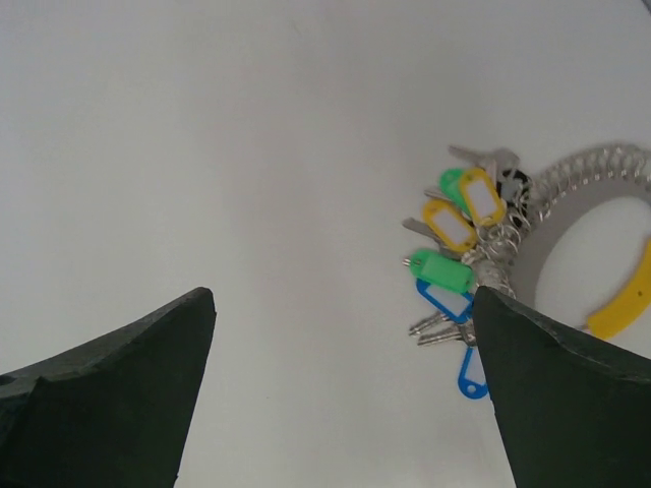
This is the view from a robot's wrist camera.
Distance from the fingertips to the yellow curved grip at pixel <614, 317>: 227 millimetres.
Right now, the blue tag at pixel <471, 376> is 195 millimetres from the gripper tips.
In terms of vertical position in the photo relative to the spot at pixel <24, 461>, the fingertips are further up.
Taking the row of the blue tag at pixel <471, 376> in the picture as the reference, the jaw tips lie above it.
